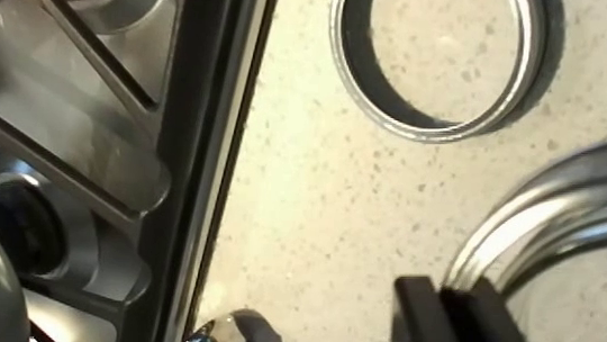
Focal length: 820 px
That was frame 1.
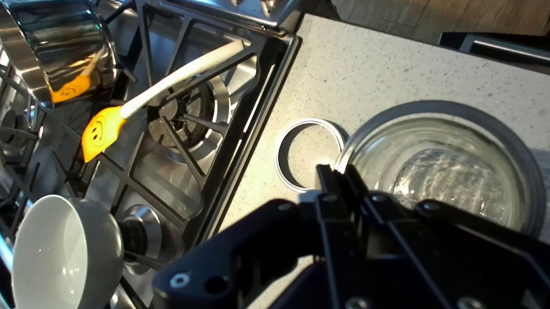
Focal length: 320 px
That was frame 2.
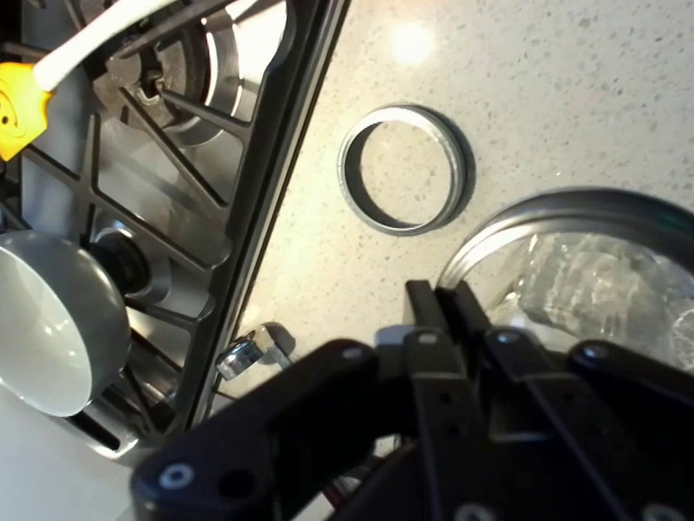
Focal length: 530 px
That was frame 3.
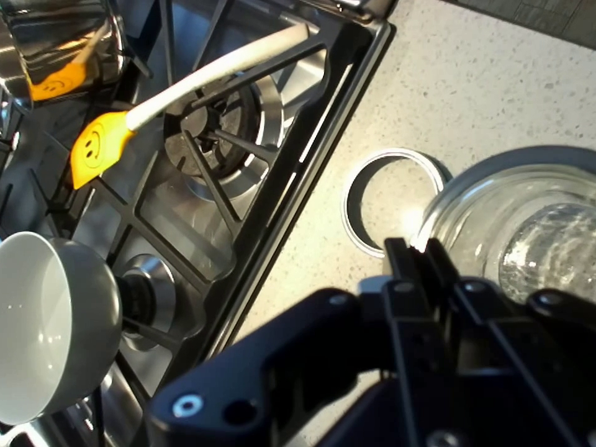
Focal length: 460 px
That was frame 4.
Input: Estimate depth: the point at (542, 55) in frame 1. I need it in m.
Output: Somewhere near 0.314 meters.
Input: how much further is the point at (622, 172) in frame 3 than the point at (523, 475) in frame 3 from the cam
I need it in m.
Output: Looks like 0.218 meters.
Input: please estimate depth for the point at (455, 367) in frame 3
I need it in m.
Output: Estimated at 0.114 meters.
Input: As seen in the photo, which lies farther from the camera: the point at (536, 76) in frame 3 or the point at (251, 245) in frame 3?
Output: The point at (251, 245) in frame 3 lies farther out.
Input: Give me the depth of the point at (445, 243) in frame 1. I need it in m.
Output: It's roughly 0.370 meters from the lens.
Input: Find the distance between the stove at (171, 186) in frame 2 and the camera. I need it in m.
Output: Close to 0.510 meters.
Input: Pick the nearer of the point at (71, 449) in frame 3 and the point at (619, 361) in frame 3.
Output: The point at (619, 361) in frame 3 is nearer.
